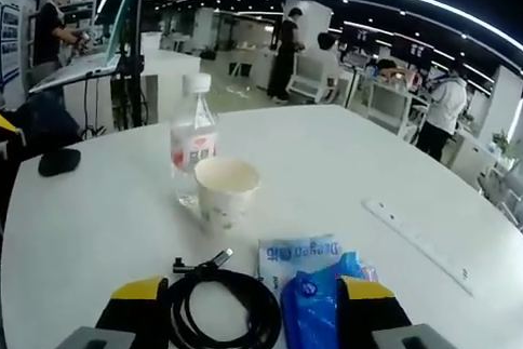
(1) What's the minimum gripper opening that fits around the paper cup @ 228,182? No need to be exact.
Solution: Approximately 6 cm.
(2) Roughly how long would you say the paper cup @ 228,182 is? No need to be exact.
Solution: Roughly 8 cm at its longest.
(3) The white power strip @ 381,211 is how far from the camera? No need to be exact.
Solution: Maybe 37 cm.
(4) How far away does the paper cup @ 228,182 sit from the point where this was shot? No need to be exact.
Solution: 26 cm or so.
